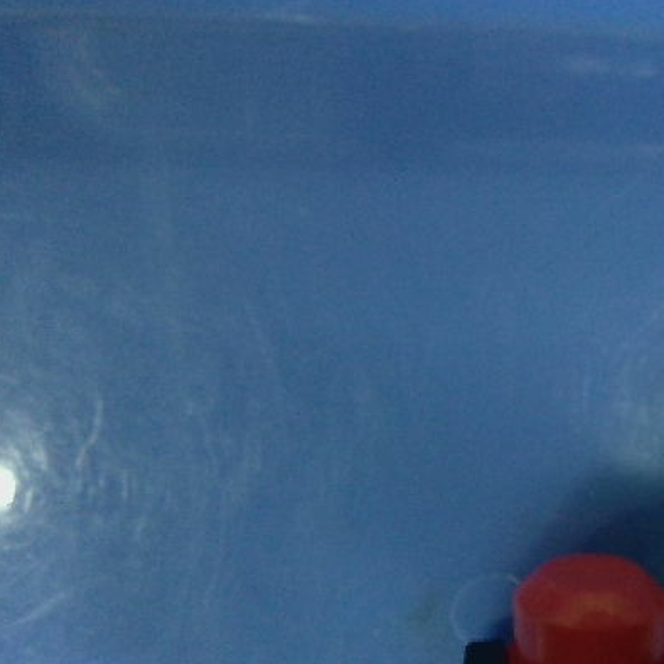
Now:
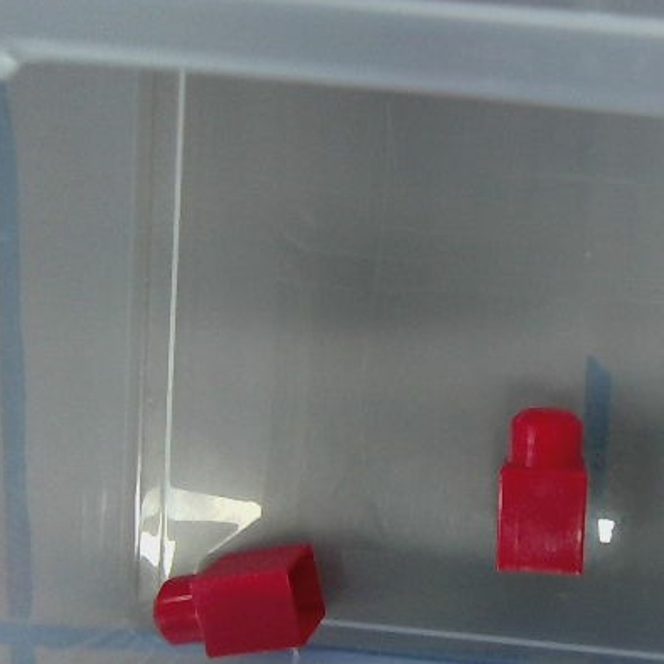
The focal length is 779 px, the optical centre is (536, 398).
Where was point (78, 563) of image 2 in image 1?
out of view
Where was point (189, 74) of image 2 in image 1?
out of view
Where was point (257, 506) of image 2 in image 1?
out of view
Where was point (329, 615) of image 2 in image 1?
out of view
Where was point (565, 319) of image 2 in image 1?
out of view
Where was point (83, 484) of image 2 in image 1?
out of view
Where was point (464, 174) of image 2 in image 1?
out of view
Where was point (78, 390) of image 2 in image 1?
out of view
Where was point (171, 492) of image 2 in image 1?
out of view
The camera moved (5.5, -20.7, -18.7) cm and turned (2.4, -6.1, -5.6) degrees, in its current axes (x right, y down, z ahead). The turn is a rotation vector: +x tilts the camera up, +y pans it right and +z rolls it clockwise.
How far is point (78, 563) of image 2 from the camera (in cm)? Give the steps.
In image 1: out of view, so can't triangulate
Depth ≈ 31.8 cm
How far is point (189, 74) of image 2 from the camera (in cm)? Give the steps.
In image 1: out of view, so can't triangulate
Depth ≈ 29.2 cm
